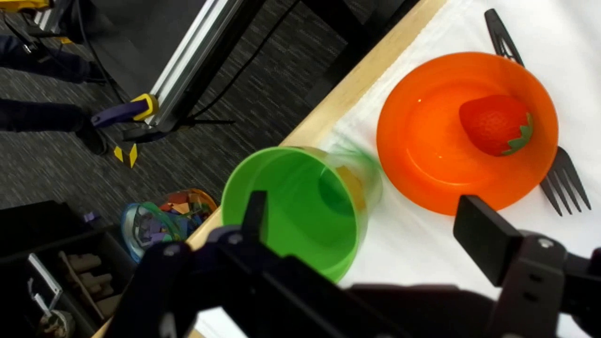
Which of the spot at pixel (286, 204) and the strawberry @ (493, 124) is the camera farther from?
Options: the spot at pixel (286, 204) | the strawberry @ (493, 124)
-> the spot at pixel (286, 204)
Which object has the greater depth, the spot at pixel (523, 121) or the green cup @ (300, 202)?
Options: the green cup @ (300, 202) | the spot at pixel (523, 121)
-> the green cup @ (300, 202)
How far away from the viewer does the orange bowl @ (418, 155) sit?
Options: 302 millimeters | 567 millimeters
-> 302 millimeters
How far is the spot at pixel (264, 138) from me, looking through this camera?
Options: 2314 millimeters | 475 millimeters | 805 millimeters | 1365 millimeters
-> 1365 millimeters
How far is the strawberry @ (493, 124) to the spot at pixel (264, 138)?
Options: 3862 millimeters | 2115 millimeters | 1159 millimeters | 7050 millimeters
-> 1159 millimeters
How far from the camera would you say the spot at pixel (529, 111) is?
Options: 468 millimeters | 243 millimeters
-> 243 millimeters
